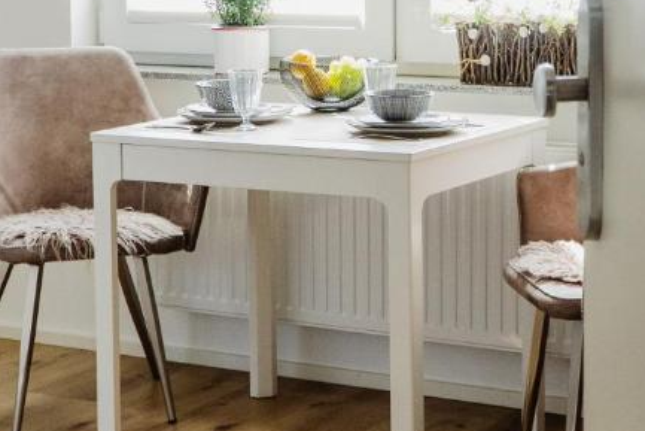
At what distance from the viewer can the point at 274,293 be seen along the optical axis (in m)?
4.33

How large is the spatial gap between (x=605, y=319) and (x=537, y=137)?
8.89 ft

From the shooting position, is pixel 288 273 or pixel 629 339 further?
pixel 288 273

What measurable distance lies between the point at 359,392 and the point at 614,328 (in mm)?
3120

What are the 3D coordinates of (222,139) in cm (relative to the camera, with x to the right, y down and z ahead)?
(-23, -17, 348)

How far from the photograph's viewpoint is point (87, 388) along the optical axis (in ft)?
14.0

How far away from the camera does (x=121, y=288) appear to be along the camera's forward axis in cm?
427

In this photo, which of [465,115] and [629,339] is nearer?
[629,339]

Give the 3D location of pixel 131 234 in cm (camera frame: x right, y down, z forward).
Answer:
(-48, 5, 382)

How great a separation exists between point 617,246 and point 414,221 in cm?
217

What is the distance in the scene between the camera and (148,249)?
3.80 meters

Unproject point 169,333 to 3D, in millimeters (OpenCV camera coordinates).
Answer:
(-457, 349, 4584)

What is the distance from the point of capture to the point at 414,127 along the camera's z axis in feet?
11.5

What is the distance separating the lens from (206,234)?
4411 millimetres

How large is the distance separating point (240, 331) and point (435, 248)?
2.36ft

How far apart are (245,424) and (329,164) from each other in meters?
0.89

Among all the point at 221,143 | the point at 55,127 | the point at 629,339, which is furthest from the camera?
the point at 55,127

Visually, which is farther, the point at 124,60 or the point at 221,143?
the point at 124,60

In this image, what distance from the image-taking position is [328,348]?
4.33 m

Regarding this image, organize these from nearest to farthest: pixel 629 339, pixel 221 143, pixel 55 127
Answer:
pixel 629 339, pixel 221 143, pixel 55 127

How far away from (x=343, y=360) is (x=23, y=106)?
1.13 meters

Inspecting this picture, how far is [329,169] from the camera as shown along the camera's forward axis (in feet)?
11.0

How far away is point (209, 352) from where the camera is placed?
4.51 meters
